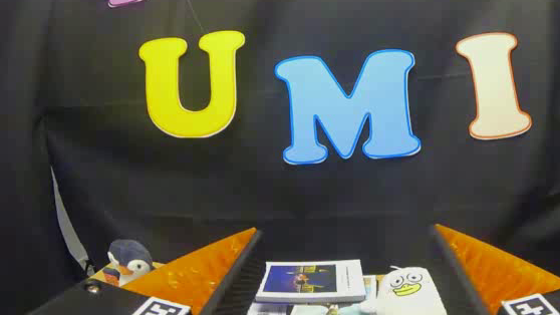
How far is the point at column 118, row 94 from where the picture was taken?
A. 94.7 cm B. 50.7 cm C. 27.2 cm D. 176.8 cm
A.
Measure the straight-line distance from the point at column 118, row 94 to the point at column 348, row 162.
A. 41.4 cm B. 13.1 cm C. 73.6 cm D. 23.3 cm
C.
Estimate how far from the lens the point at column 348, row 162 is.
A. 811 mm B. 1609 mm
A.
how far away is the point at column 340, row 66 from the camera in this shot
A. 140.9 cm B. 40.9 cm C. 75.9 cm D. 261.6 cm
C.
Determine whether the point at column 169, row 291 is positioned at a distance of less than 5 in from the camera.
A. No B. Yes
B.
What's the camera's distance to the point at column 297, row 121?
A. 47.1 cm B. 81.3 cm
B.
